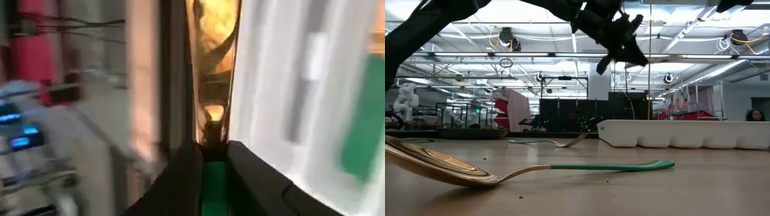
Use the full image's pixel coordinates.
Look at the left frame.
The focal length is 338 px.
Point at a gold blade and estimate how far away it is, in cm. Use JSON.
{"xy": [215, 21], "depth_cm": 8.5}
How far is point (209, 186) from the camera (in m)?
0.091
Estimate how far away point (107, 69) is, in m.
2.672
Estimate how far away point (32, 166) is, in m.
4.285
